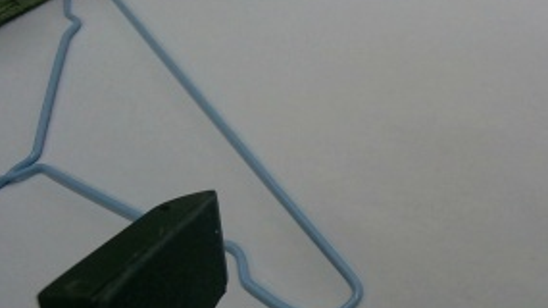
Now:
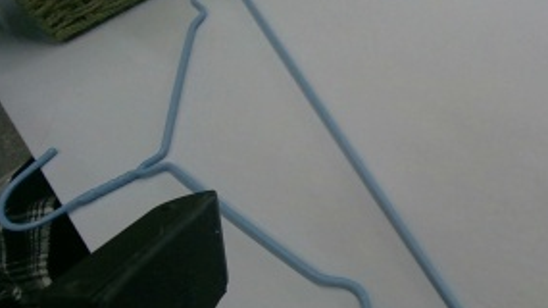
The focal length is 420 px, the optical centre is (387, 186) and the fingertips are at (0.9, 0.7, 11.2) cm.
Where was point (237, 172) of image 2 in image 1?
[118, 168]
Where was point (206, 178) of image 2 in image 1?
[85, 176]
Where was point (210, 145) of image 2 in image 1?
[87, 144]
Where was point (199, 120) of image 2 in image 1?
[74, 122]
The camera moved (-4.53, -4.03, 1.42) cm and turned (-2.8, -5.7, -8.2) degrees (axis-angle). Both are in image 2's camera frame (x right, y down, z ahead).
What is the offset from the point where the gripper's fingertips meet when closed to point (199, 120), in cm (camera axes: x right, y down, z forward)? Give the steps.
Match in image 1: (74, 122)
Lens distortion: small
Corrected for the turn = (74, 122) rotated by (2.8, 5.7, 8.2) degrees = (144, 67)
Parallax in x = 144 − 199 = -55 px
Pixels from centre = 144 − 387 = -243 px
Depth = (focal length × move right − pixels from centre × move ahead) ÷ parallax = (420 × (-4.53) − (-243) × 1.42) ÷ (-55) = (-1902.6 − (-345.06)) ÷ (-55) = -1557.54 ÷ (-55) = 28.3 cm
Right of the camera = (x − centre x) × depth ÷ focal length = (199 − 387) × 28.3 ÷ 420 = -12.7 cm
Down from the camera = (y − centre y) × depth ÷ focal length = (120 − 186) × 28.3 ÷ 420 = -4.4 cm
From the fingertips = (right, down, depth) − fingertips = (-12.7, -4.4, 28.3) − (0.9, 0.7, 11.2) = (-13.6, -5.1, 17.1) cm
Would the fingertips close on that exact spot? no
